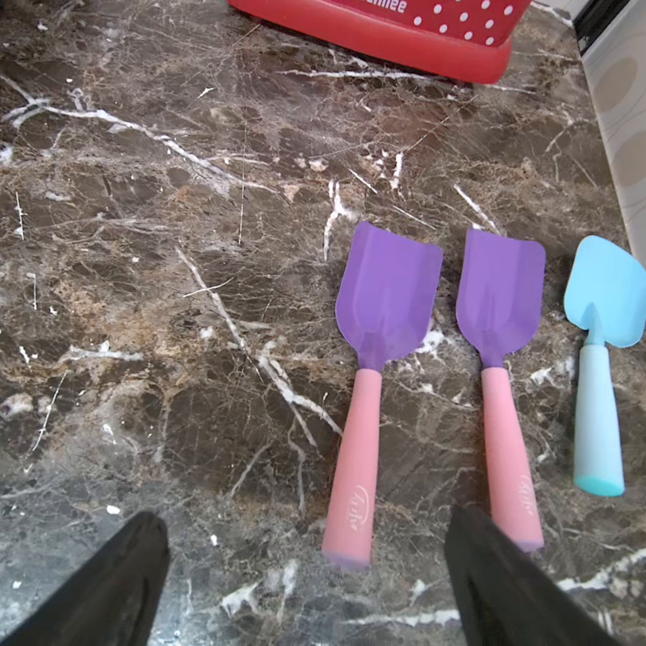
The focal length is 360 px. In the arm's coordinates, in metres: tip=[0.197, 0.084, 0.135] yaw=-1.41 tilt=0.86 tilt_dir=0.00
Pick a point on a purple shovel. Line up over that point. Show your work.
Purple shovel: pixel (390, 281)
Spot straight below the gripper: (270, 498)
Offset right in the picture ≈ 0.077 m
Offset up in the picture ≈ 0.131 m
Picture right, in the arm's axes = (cos(yaw), sin(yaw)) = (cos(-1.41), sin(-1.41)) = (0.160, -0.987)
Picture up, in the arm's axes = (-sin(yaw), cos(yaw)) = (0.987, 0.160)
Move = offset right · picture right + offset up · picture up = 0.077 · (0.160, -0.987) + 0.131 · (0.987, 0.160) = (0.142, -0.055) m
New position = tip + move = (0.197, 0.084) + (0.142, -0.055) = (0.339, 0.029) m
Distance to move = √(0.142² + (-0.055)²) = 0.152 m
Lined up before moving (within 0.02 m)? 0.152 ≥ 0.02, so no
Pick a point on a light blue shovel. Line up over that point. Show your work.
Light blue shovel: pixel (609, 283)
Spot straight below the gripper: (270, 498)
Offset right in the picture ≈ 0.268 m
Offset up in the picture ≈ 0.150 m
Picture right, in the arm's axes = (cos(yaw), sin(yaw)) = (cos(-1.41), sin(-1.41)) = (0.160, -0.987)
Picture up, in the arm's axes = (-sin(yaw), cos(yaw)) = (0.987, 0.160)
Move = offset right · picture right + offset up · picture up = 0.268 · (0.160, -0.987) + 0.150 · (0.987, 0.160) = (0.191, -0.241) m
New position = tip + move = (0.197, 0.084) + (0.191, -0.241) = (0.388, -0.157) m
Distance to move = √(0.191² + (-0.241)²) = 0.308 m
Lined up before moving (within 0.02 m)? 0.308 ≥ 0.02, so no
